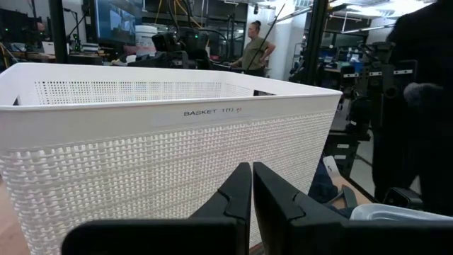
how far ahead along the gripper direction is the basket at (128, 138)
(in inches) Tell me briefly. I'd say 1.8 inches.
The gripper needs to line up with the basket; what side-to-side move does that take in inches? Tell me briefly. Just about 3.1 inches left.
